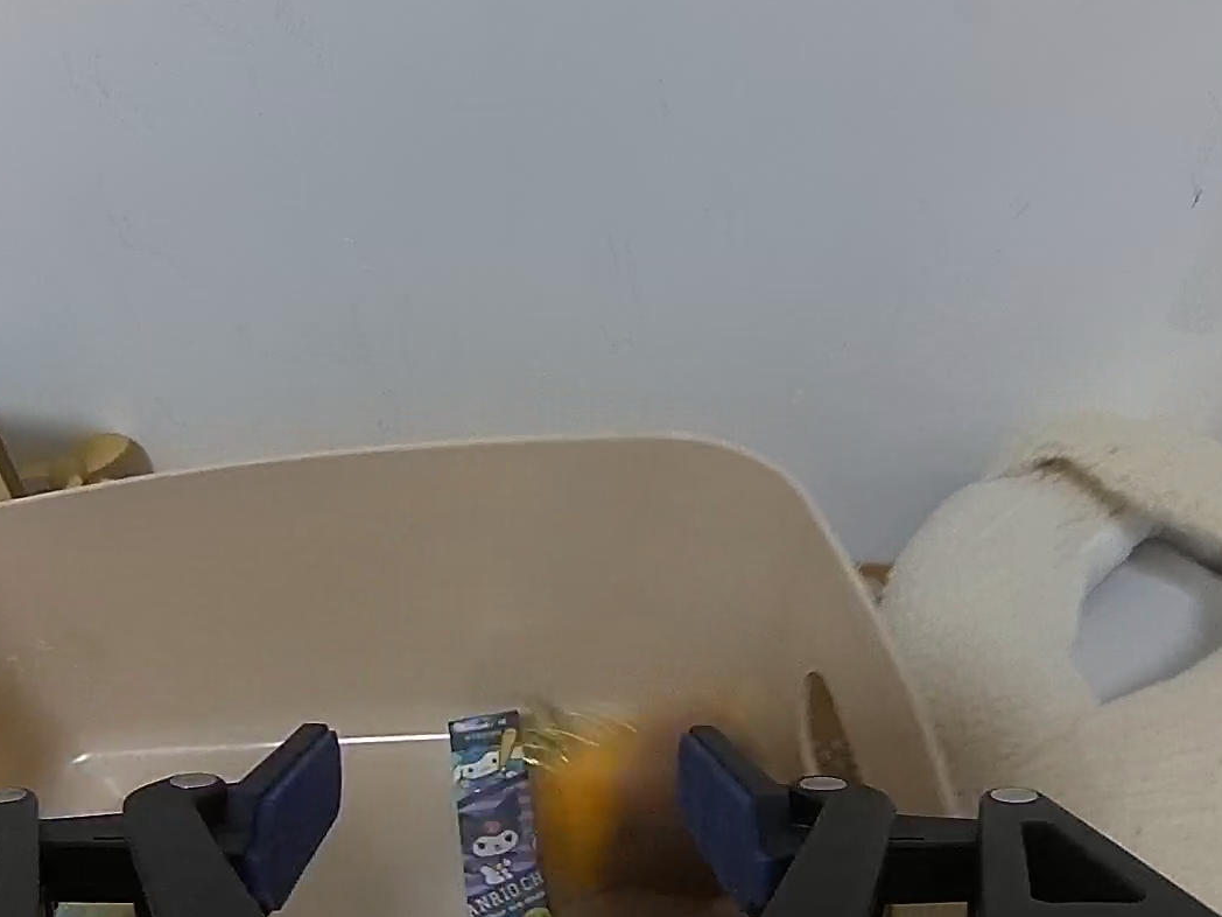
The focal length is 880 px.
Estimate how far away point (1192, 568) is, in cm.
25.5
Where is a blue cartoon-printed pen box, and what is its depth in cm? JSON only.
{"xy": [501, 869], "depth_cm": 24.5}
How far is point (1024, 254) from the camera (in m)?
0.276
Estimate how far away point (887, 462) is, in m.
0.343
